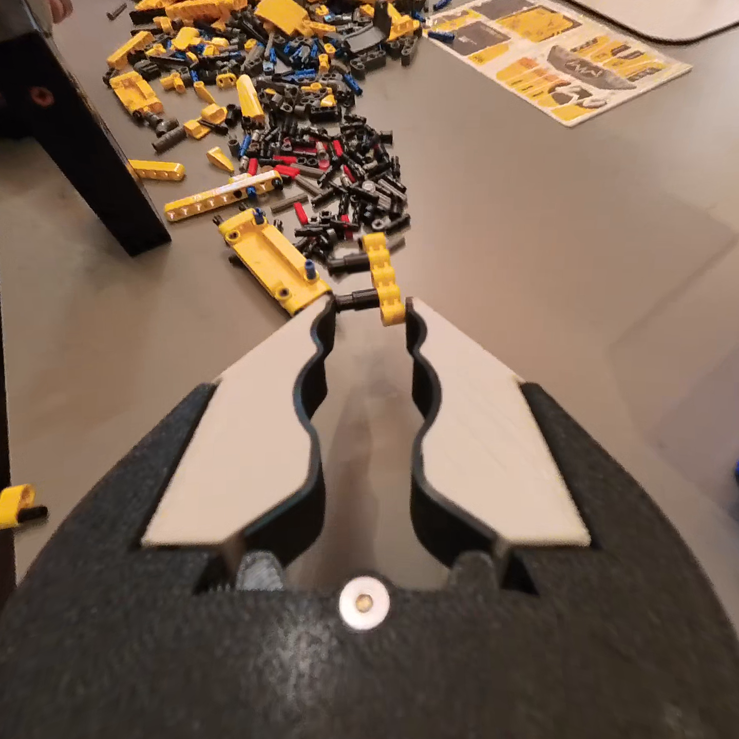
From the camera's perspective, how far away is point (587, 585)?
0.196ft

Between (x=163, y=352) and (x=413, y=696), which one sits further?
(x=163, y=352)

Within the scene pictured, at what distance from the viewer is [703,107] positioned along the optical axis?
269 mm

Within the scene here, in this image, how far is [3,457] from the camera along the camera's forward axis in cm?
27.1

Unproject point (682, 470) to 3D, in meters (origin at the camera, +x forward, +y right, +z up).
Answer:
(0.163, 0.122, -0.038)

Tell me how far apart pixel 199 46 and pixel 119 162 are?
0.729 ft

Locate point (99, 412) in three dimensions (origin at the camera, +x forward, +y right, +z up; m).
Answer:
(0.187, -0.120, -0.018)

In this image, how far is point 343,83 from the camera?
11.67 inches

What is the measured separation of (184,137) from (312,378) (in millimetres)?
270

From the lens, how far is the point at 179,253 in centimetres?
23.1

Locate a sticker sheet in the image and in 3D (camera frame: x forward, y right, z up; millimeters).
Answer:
[555,57], at (308, 146, 248)

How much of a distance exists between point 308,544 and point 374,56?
363 mm

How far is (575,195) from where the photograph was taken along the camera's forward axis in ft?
0.774

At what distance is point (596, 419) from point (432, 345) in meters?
0.106

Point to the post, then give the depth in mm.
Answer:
(64, 137), 171 mm

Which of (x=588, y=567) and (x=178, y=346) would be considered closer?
(x=588, y=567)

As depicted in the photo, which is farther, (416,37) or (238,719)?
(416,37)

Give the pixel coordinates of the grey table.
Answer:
[550, 233]

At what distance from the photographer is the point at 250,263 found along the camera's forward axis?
20.3 centimetres

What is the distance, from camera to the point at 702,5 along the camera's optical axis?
1.074ft

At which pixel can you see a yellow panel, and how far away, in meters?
[272, 260], 0.210 meters
